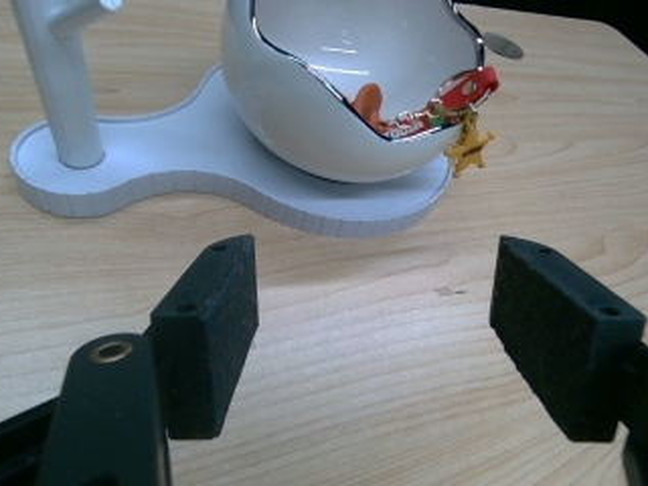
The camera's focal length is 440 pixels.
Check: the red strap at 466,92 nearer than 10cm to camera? no
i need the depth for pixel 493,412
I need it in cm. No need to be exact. approx. 20cm
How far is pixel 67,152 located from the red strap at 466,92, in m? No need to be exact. approx. 0.20m
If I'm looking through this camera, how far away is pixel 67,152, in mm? approx. 205mm
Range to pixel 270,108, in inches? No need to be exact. approx. 8in
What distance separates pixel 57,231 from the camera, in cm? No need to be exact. approx. 20cm
